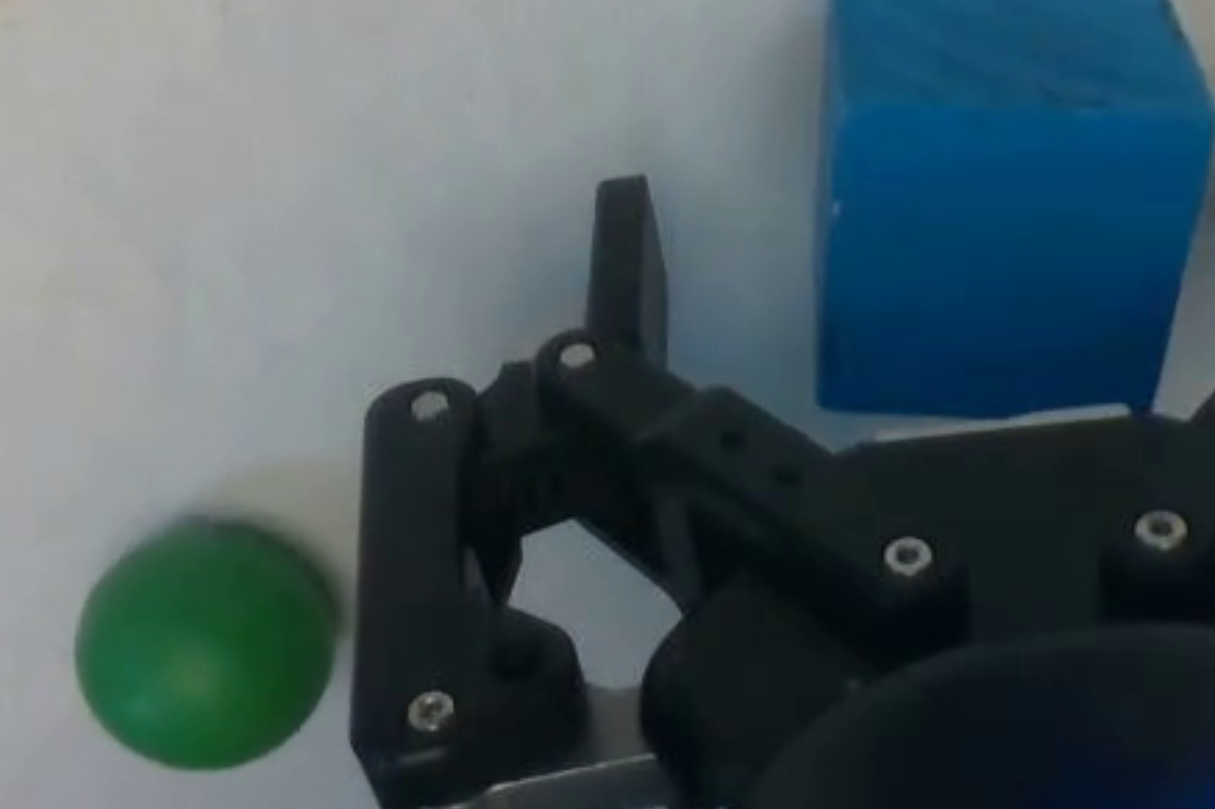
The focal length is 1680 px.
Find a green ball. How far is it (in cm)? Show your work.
Position in the image: (207, 624)
Edges: (149, 757), (262, 531)
Size in pixels = √((262 − 149)² + (757 − 531)²) = 253 px
Physical size ≈ 4.4 cm
Depth = focal length × physical size / size in pixels = 1680 × 4.4 / 253 = 29.2 cm
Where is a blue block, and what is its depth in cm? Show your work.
Position in the image: (1016, 109)
Edges: (821, 182), (1202, 198)
Size in pixels = √((1202 − 821)² + (198 − 182)²) = 381 px
Physical size ≈ 4.8 cm
Depth = focal length × physical size / size in pixels = 1680 × 4.8 / 381 = 21.2 cm
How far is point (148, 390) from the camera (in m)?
0.300
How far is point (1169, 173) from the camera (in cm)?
21.2
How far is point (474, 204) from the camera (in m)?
0.278
